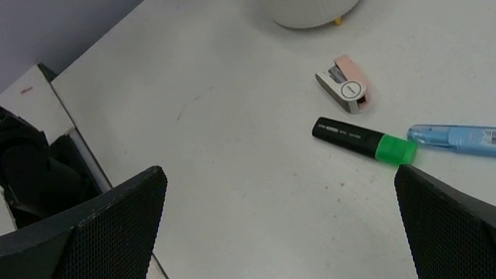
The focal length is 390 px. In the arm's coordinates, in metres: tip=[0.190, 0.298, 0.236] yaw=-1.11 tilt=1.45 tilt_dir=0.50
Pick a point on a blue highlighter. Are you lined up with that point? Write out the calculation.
Blue highlighter: at (488, 141)
Spot straight below the gripper: (371, 275)
Error right in the picture ~ 0.117 m
Error up in the picture ~ 0.101 m
Picture right, in the arm's axes = (cos(yaw), sin(yaw)) = (cos(-1.11), sin(-1.11)) = (0.445, -0.896)
Picture up, in the arm's axes = (-sin(yaw), cos(yaw)) = (0.896, 0.445)
Move = error right * picture right + error up * picture up = 0.117 * (0.445, -0.896) + 0.101 * (0.896, 0.445) = (0.143, -0.060) m
Goal = tip + move = (0.190, 0.298) + (0.143, -0.060) = (0.333, 0.238) m
Length of the move = sqrt(0.143**2 + (-0.060)**2) = 0.155 m
Lined up (within 0.02 m)? 0.155 >= 0.02, so no
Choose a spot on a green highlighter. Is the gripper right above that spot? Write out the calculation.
Green highlighter: at (385, 147)
Spot straight below the gripper: (371, 275)
Error right in the picture ~ 0.029 m
Error up in the picture ~ 0.108 m
Picture right, in the arm's axes = (cos(yaw), sin(yaw)) = (cos(-1.11), sin(-1.11)) = (0.445, -0.896)
Picture up, in the arm's axes = (-sin(yaw), cos(yaw)) = (0.896, 0.445)
Move = error right * picture right + error up * picture up = 0.029 * (0.445, -0.896) + 0.108 * (0.896, 0.445) = (0.110, 0.022) m
Goal = tip + move = (0.190, 0.298) + (0.110, 0.022) = (0.300, 0.320) m
Length of the move = sqrt(0.110**2 + 0.022**2) = 0.112 m
Lined up (within 0.02 m)? 0.112 >= 0.02, so no
